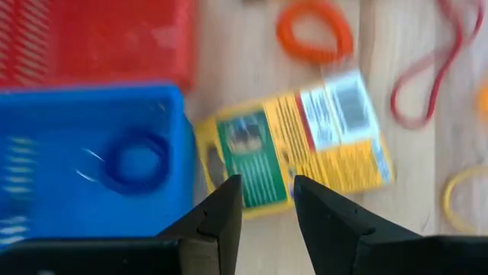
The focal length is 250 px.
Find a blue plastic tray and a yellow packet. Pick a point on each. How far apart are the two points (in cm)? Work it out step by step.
Blue plastic tray: pixel (62, 123), depth: about 17.2 cm
Yellow packet: pixel (306, 133), depth: about 15.3 cm
Offset across the image: about 16.7 cm
Depth offset = 17.2 - 15.3 = 1.9 cm
Straight-line distance = sqrt(offset across the image^2 + depth offset^2) = sqrt(16.7^2 + 1.9^2) = 16.8 cm
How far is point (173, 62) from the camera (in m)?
0.183
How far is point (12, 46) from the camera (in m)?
0.179
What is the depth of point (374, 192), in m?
0.154
